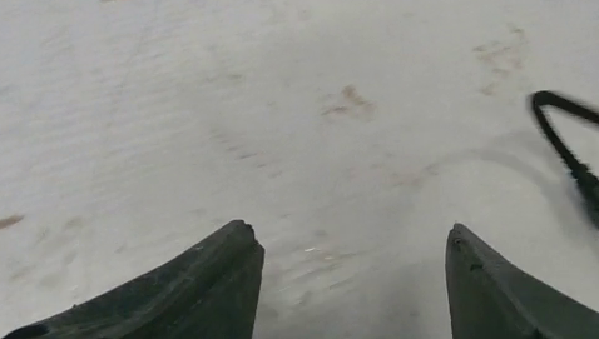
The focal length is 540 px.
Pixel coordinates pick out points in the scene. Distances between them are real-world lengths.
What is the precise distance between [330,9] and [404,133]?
0.194ft

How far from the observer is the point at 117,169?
19.3 cm

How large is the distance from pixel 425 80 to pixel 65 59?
13.3cm

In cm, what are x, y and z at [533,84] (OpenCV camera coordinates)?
(9.7, -3.5, 21.5)

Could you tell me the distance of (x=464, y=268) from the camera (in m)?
0.126

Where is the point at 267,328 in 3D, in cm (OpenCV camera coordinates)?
(-1.0, 5.2, 18.1)

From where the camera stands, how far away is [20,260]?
0.183 m

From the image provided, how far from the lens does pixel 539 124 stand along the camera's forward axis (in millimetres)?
210

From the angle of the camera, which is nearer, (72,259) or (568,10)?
(72,259)

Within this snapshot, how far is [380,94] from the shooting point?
209 millimetres

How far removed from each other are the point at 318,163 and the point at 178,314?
109 mm

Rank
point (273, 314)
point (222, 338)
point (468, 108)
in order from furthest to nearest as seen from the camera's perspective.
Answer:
point (468, 108) > point (273, 314) > point (222, 338)

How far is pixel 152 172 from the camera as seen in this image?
0.194 m

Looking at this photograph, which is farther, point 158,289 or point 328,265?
point 328,265

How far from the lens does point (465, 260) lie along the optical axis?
0.404 ft

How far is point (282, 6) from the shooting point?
21.7 centimetres

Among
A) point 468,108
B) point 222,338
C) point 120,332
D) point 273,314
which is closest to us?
point 120,332

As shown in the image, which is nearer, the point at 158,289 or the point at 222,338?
the point at 158,289

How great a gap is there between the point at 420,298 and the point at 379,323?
0.017 m

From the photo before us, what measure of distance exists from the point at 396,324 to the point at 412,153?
6.3 cm

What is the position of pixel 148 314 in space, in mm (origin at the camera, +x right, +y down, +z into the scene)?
(-23, 22, 87)

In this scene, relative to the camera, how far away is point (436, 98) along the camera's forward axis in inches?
8.27

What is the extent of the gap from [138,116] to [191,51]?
3.1 cm
